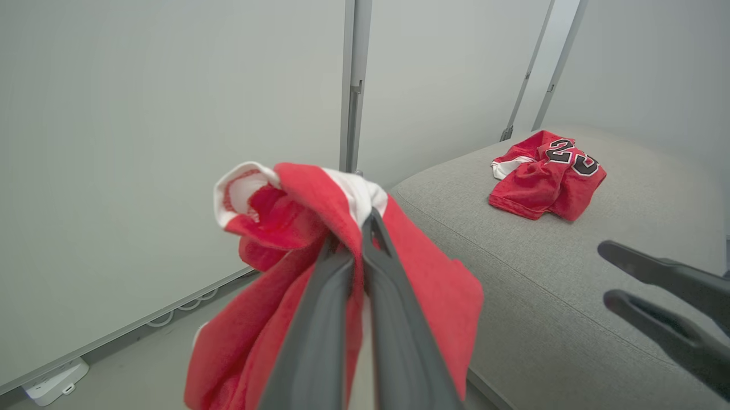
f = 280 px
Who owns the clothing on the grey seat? The photo can't show who owns it.
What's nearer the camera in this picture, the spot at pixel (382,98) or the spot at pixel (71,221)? the spot at pixel (71,221)
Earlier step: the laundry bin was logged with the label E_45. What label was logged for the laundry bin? E_45
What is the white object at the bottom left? Looks like a power strip
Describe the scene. A gripper holds up a crumpled red and white garment in front of pale wall panels. Behind it, a red jersey with black numbers lies on a grey upholstered surface, and the dark fingers of another gripper reach in from the right.
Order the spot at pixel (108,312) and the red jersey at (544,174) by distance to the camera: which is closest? the red jersey at (544,174)
